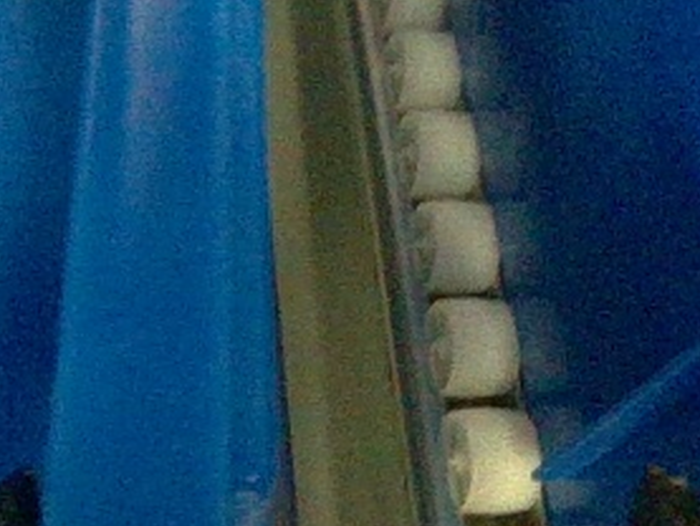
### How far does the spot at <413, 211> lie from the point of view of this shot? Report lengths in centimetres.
34.8 centimetres

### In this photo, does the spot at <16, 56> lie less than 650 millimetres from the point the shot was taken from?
Yes

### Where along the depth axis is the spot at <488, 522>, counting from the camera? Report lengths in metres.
0.291 metres

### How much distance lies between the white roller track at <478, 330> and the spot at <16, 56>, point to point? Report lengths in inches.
6.5 inches

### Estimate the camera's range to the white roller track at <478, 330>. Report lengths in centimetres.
32.1 centimetres

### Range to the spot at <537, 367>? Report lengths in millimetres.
306 millimetres

